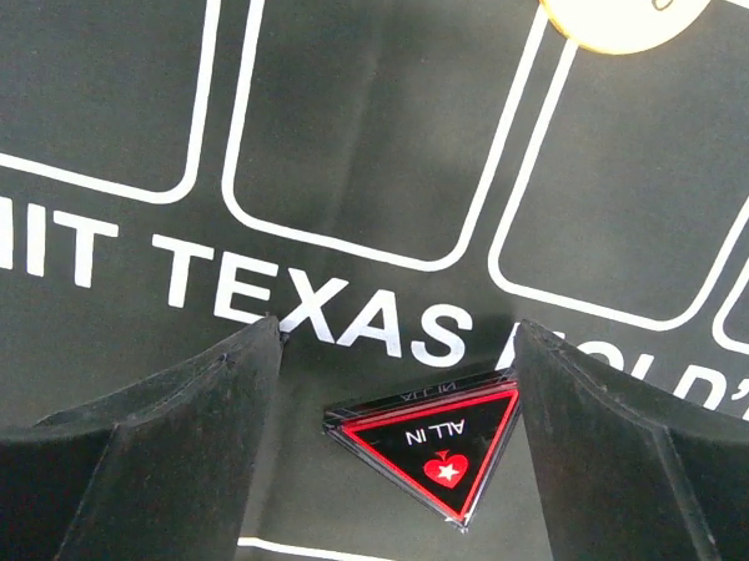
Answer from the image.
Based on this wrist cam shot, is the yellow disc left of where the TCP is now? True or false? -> false
